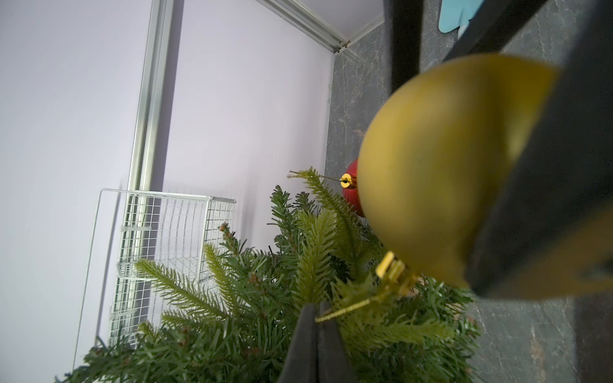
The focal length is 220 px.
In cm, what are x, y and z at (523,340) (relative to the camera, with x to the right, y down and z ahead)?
(25.9, 16.7, 25.7)

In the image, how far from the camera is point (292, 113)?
1.895ft

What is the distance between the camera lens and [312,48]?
61.2cm

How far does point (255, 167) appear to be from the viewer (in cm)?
52.2

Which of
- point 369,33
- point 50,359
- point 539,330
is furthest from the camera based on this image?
point 369,33

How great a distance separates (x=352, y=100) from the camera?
538 mm

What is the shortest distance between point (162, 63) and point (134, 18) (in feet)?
0.27

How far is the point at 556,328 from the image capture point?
0.24m

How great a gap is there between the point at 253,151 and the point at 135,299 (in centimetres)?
33.5

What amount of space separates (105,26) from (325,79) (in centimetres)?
47.0

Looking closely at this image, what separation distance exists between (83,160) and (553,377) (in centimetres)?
67.1

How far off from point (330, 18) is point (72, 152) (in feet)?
1.94

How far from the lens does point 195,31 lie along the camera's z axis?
1.461 feet

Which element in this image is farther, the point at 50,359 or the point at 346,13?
the point at 346,13

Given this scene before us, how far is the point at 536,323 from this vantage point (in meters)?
0.25

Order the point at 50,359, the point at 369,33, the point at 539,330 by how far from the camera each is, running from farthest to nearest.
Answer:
the point at 369,33 > the point at 50,359 > the point at 539,330

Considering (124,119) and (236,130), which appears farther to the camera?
(236,130)

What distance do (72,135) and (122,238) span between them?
16.4cm

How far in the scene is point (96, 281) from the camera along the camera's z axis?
36.3 cm

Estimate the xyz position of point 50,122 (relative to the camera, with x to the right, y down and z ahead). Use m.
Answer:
(-0.375, -0.095, 0.334)

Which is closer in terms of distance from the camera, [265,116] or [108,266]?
[108,266]

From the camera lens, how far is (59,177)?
34.0 cm

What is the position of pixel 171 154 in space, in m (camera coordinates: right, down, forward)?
(-0.254, -0.066, 0.425)
